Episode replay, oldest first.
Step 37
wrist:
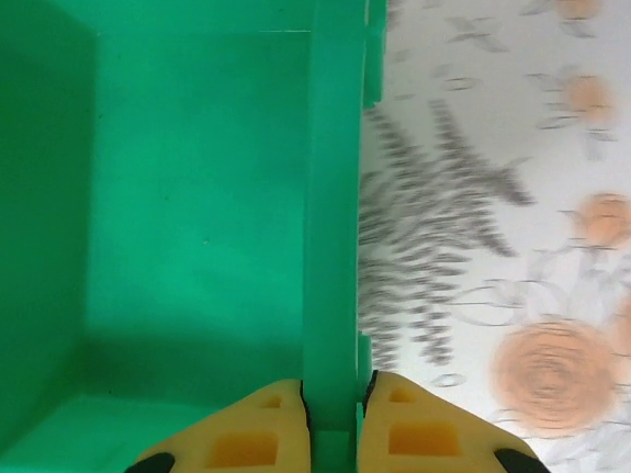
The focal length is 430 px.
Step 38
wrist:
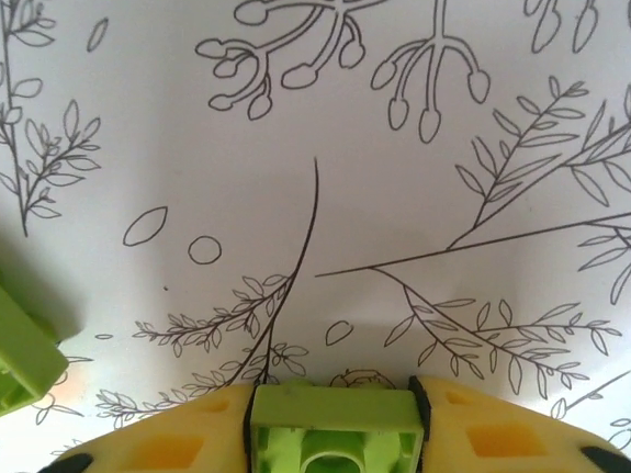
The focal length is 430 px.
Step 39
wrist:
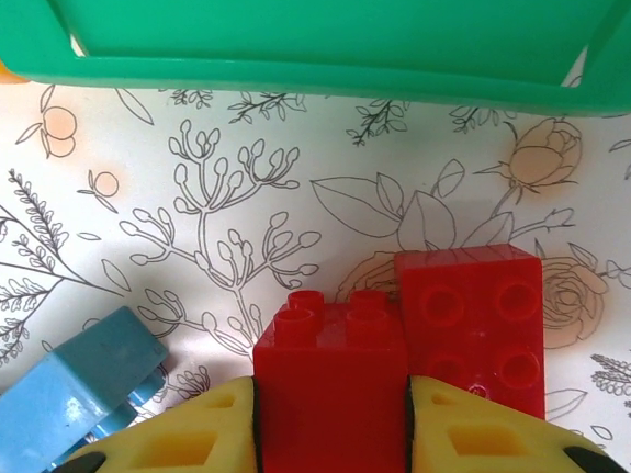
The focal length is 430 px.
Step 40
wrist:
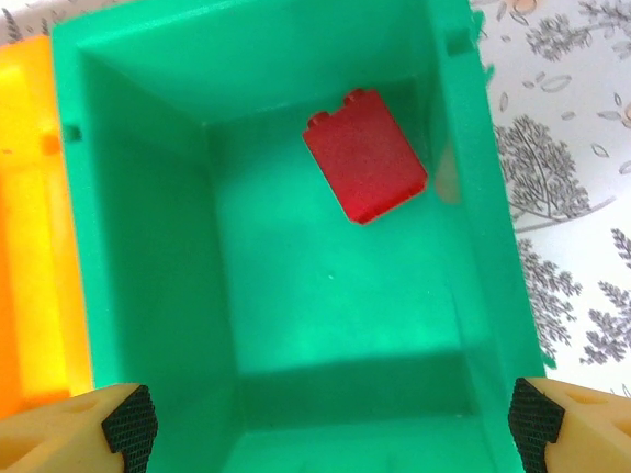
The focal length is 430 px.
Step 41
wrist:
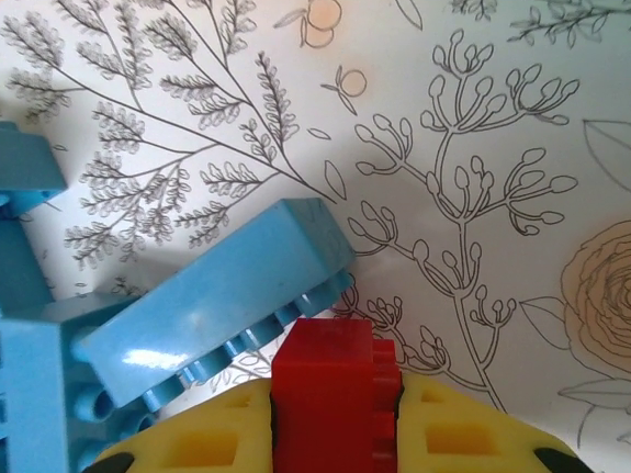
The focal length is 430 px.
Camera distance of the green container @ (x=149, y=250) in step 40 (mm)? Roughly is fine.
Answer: about 142 mm
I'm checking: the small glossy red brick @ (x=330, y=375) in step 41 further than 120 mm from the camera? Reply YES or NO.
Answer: NO
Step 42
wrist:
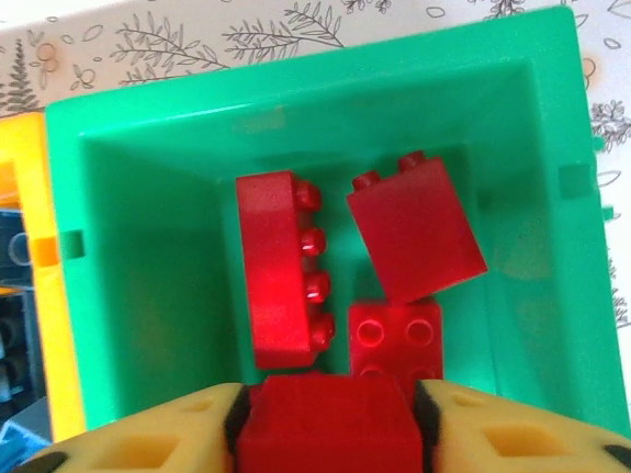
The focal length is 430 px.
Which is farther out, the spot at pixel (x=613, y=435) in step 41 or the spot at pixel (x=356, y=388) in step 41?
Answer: the spot at pixel (x=613, y=435) in step 41
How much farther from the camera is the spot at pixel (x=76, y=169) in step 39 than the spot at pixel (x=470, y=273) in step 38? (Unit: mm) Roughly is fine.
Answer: 41 mm
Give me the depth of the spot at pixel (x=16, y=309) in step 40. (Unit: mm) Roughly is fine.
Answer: about 221 mm
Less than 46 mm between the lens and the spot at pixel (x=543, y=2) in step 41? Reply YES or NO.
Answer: NO
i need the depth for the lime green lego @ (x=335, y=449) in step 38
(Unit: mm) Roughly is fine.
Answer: about 81 mm
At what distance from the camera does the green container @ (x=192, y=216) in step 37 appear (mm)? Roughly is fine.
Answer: about 155 mm
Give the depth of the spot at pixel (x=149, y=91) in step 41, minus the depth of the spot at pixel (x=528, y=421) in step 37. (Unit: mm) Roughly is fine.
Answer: -21 mm
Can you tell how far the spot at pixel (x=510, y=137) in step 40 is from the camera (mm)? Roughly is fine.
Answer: about 173 mm
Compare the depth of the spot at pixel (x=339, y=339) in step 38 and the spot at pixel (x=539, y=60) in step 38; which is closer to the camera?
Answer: the spot at pixel (x=539, y=60) in step 38
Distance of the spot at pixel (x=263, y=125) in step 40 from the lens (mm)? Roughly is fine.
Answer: about 195 mm
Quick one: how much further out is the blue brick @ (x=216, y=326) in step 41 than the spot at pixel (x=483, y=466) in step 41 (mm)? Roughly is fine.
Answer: about 38 mm
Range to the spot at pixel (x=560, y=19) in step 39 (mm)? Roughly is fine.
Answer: about 69 mm
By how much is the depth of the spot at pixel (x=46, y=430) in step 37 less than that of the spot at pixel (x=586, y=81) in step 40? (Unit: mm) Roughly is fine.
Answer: 27 mm
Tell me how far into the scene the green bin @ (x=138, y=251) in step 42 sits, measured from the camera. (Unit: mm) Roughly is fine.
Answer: about 118 mm
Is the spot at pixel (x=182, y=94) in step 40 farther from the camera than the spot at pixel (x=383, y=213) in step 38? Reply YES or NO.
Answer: YES
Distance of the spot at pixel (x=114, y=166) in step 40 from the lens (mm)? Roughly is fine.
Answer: about 131 mm
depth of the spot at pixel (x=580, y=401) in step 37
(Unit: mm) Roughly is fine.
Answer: about 146 mm
